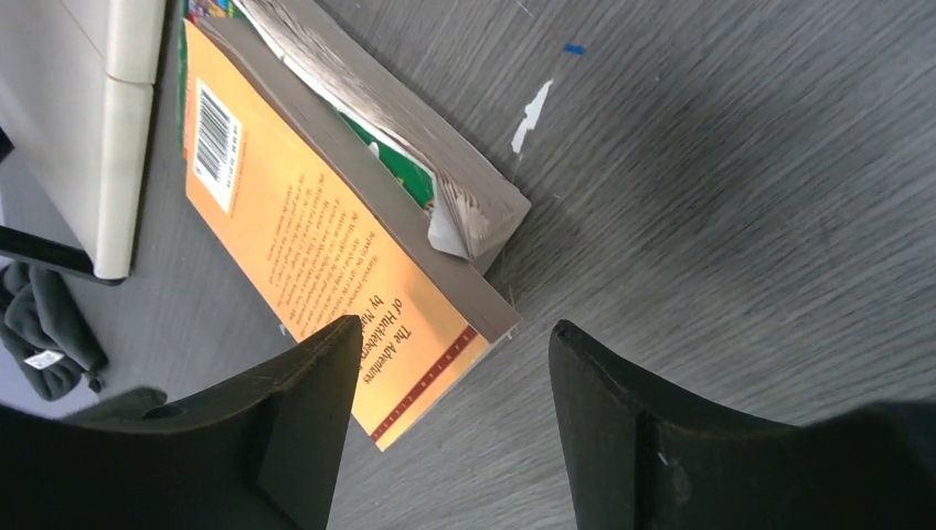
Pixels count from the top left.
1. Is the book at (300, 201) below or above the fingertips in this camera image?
The book at (300, 201) appears above the fingertips in the camera image.
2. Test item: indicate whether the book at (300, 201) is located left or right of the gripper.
Left!
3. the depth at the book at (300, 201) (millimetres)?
The book at (300, 201) sits about 188 mm away.
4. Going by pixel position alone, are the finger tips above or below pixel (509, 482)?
In the photo, the finger tips are above pixel (509, 482).
